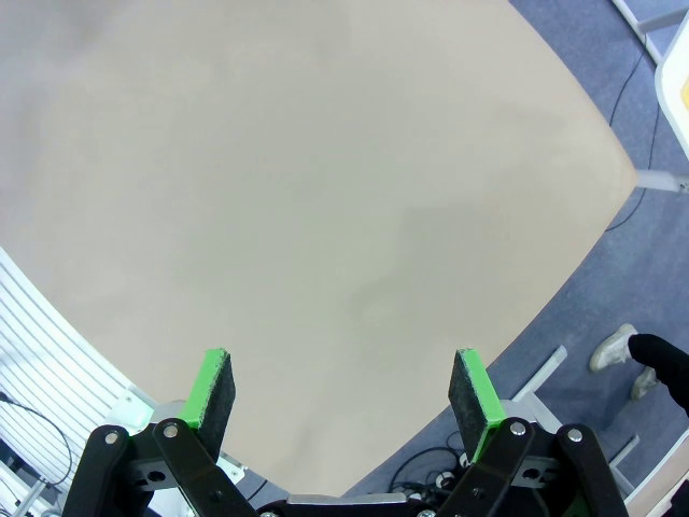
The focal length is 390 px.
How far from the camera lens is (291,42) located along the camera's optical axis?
1.096ft

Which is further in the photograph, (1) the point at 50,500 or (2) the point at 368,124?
(1) the point at 50,500

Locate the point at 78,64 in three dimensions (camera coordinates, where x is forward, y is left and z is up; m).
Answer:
(0.313, 0.290, 0.219)

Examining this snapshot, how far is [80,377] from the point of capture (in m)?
0.527

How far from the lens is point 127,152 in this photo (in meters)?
0.342

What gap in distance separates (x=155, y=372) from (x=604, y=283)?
1.639 m

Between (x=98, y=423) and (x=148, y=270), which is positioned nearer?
(x=148, y=270)

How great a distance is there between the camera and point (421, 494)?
1.471m

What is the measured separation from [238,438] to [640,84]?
1854 millimetres

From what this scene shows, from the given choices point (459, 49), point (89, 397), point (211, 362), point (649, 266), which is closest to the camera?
point (211, 362)

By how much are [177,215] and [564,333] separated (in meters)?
1.543

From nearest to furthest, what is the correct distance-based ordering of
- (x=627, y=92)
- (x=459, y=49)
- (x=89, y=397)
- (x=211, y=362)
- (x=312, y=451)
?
(x=211, y=362) → (x=459, y=49) → (x=312, y=451) → (x=89, y=397) → (x=627, y=92)

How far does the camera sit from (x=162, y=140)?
0.343m

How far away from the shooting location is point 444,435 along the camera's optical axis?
148.7 centimetres

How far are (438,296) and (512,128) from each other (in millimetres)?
196

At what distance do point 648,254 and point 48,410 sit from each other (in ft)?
6.940

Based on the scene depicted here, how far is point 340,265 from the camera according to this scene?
38.5cm

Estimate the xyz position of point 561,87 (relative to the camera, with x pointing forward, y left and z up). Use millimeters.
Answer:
(363, -242, 200)

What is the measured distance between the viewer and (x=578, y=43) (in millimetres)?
1147

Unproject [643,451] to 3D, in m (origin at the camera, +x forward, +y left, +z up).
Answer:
(1.678, -1.790, -1.118)

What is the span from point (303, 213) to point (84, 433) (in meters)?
0.591

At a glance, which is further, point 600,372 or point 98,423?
point 600,372

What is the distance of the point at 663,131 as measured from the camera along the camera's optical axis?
1.247 metres
